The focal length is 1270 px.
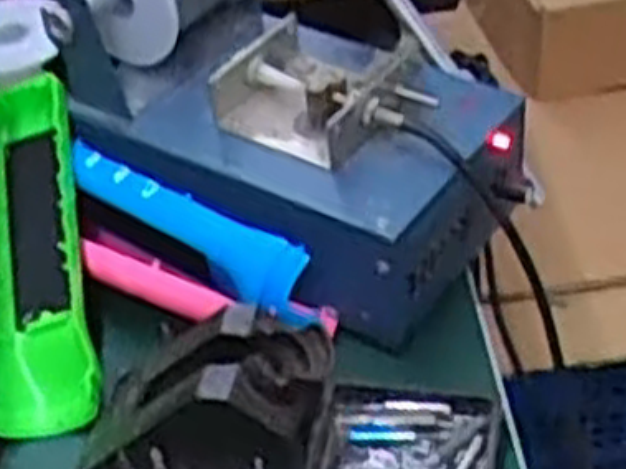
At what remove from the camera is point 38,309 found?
540 mm

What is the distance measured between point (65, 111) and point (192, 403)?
0.178 meters

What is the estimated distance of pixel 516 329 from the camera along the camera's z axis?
0.750 metres

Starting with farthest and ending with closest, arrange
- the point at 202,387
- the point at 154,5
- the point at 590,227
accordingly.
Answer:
1. the point at 590,227
2. the point at 154,5
3. the point at 202,387

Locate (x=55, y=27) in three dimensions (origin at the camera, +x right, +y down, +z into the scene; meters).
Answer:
(-0.112, -0.090, 0.559)

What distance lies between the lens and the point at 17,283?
0.549 m

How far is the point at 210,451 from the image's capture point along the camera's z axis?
46.5 cm

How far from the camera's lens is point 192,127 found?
1.813 feet

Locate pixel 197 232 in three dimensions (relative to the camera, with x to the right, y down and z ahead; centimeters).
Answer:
(-4.9, -0.1, 53.9)

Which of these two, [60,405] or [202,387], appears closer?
[202,387]

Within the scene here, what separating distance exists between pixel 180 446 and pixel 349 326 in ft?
0.377

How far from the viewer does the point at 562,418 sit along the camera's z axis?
919 mm

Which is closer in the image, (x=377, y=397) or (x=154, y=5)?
(x=377, y=397)

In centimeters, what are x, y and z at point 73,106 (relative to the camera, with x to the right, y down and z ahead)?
(-10.8, -5.8, 57.9)

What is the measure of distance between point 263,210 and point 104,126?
9.3 centimetres

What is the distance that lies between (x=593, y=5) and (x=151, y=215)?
0.499m

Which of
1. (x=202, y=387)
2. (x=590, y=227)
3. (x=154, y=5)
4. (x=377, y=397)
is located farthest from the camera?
(x=590, y=227)

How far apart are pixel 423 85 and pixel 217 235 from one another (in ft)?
0.364

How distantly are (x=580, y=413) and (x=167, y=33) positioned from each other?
0.481 metres

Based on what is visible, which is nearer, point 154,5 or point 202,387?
point 202,387

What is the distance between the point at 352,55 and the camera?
60.2cm

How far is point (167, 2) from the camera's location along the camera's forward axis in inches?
22.08

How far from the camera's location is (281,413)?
1.482 ft
